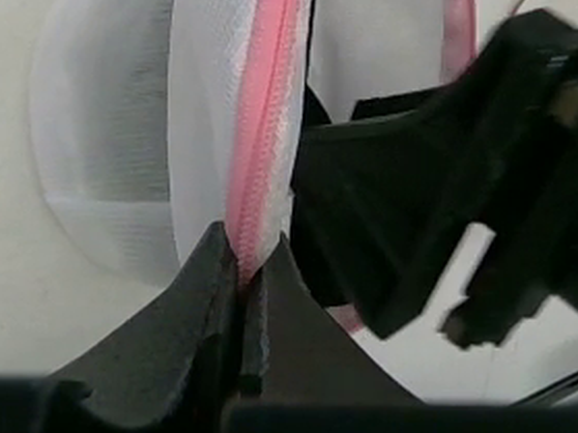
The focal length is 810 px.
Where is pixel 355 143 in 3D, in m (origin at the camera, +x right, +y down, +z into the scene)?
(0.019, -0.021, 0.231)

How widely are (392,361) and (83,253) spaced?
0.208 metres

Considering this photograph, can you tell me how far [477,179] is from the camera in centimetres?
19.4

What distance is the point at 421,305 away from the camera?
0.228 meters

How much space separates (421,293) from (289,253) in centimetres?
10.3

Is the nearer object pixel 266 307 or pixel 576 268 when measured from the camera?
pixel 266 307

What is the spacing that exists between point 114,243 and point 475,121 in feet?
0.729

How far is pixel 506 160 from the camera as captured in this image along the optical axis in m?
0.190

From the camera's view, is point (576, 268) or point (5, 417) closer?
point (5, 417)

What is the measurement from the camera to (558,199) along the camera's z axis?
19.3 centimetres

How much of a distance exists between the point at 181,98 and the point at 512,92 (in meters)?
0.075

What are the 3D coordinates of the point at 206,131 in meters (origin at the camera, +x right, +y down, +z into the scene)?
(-0.014, -0.015, 0.138)

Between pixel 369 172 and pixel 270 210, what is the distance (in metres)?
0.110

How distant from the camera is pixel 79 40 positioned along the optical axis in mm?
362

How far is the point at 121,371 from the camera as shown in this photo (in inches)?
3.24

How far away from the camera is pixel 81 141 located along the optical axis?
355 millimetres

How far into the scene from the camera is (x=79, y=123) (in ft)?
1.164

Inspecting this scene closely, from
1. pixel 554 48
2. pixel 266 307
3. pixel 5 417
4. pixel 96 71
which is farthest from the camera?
pixel 96 71

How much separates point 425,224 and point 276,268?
0.103 meters

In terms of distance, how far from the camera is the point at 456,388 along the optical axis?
532 mm

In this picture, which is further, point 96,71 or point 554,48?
point 96,71

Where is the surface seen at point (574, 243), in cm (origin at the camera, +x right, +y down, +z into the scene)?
(7.1, 0.6, 20.3)

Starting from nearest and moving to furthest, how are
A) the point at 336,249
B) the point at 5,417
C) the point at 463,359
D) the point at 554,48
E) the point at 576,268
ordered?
the point at 5,417
the point at 554,48
the point at 576,268
the point at 336,249
the point at 463,359
